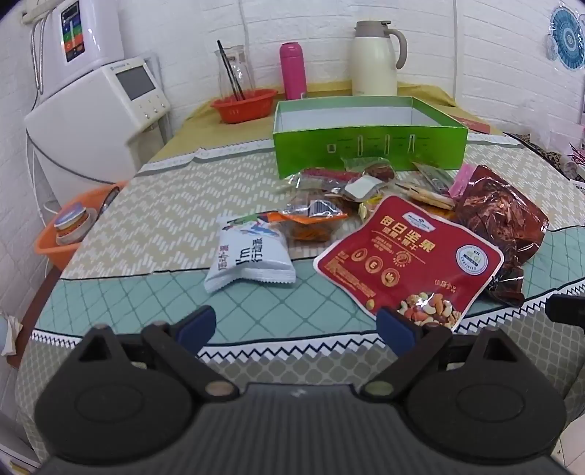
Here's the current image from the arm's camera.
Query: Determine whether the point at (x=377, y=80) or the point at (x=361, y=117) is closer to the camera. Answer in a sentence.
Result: The point at (x=361, y=117) is in front.
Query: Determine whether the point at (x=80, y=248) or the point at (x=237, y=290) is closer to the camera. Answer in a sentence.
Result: The point at (x=237, y=290) is in front.
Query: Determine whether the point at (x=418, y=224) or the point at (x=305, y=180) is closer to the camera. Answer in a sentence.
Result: The point at (x=418, y=224) is in front.
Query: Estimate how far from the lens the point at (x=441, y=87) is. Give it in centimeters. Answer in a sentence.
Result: It's 71.5 cm away.
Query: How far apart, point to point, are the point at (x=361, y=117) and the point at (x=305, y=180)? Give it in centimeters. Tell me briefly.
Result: About 28.9 cm, straight-line.
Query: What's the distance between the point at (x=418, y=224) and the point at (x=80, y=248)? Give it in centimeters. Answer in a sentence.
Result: I'd say 43.3 cm.
